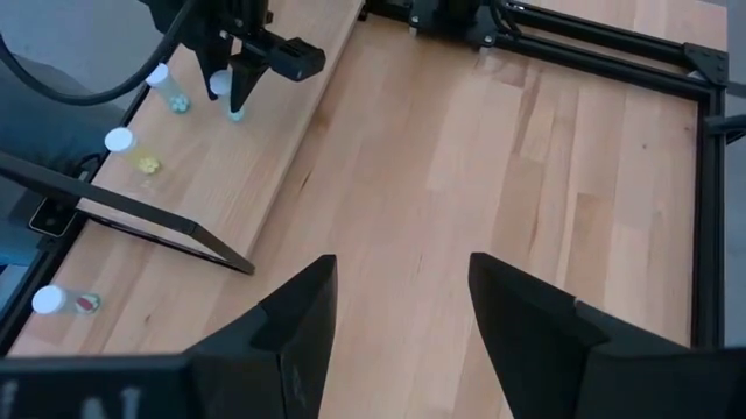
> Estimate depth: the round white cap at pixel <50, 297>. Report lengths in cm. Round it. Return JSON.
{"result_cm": 36}
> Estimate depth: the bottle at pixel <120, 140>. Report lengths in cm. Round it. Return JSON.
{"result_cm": 37}
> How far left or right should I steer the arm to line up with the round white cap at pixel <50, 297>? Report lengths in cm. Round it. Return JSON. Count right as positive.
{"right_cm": -32}
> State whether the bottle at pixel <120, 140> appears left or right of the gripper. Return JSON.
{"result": "left"}
